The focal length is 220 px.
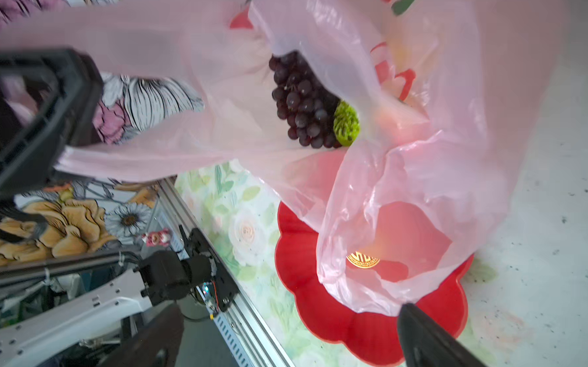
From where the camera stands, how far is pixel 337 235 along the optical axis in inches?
7.50

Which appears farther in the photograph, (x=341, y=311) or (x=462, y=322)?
(x=341, y=311)

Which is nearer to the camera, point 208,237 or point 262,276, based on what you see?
point 262,276

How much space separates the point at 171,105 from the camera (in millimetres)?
569

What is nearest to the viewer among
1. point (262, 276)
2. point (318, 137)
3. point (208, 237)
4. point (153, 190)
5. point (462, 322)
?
point (462, 322)

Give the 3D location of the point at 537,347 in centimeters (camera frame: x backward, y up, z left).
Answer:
(-23.1, -15.9, -25.4)

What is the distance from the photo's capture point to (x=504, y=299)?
0.808 ft

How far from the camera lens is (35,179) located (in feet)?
0.390

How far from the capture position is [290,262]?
1.182 ft

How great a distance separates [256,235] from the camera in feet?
1.471

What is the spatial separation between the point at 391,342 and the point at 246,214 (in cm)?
31.9

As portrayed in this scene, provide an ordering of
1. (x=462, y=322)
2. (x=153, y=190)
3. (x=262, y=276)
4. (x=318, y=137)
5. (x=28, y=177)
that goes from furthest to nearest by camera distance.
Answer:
1. (x=153, y=190)
2. (x=262, y=276)
3. (x=318, y=137)
4. (x=462, y=322)
5. (x=28, y=177)

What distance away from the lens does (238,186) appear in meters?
0.483

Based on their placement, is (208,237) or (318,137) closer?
(318,137)

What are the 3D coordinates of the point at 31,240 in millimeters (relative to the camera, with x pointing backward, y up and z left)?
(-511, -125, 626)

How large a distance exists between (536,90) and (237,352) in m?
0.613

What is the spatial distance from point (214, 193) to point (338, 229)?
1.331 ft

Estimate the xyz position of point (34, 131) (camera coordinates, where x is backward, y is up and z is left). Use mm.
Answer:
(-107, 24, 127)

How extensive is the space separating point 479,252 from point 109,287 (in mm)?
544

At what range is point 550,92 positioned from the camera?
9.32 inches

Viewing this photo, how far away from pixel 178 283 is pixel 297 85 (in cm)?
39.5

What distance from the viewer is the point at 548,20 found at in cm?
24.0

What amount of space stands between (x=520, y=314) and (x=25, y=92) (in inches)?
17.36
